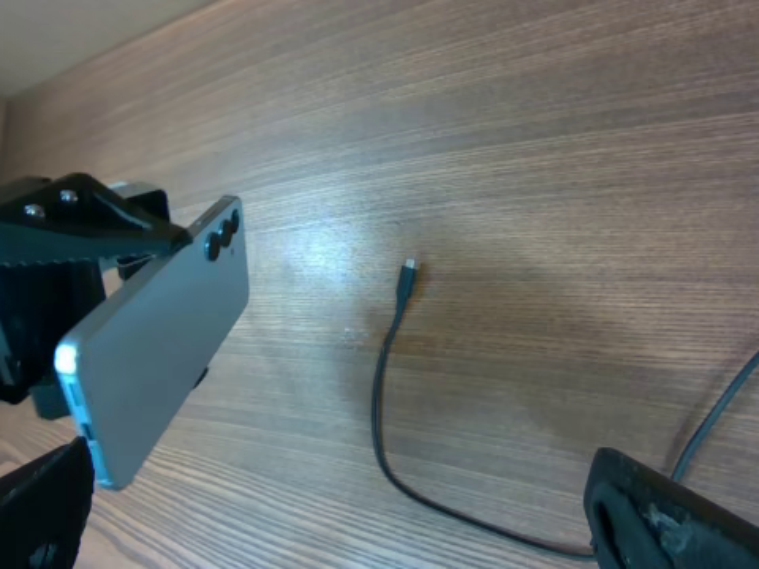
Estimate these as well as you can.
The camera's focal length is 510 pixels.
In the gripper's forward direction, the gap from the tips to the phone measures 90 mm.
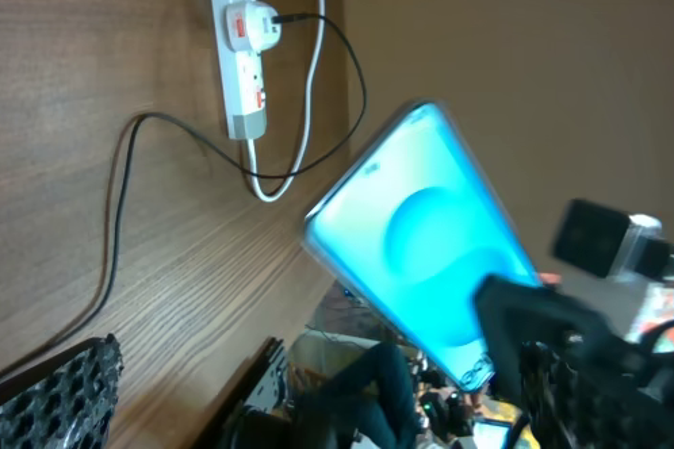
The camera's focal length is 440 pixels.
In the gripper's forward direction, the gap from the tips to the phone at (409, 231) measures 87 mm.
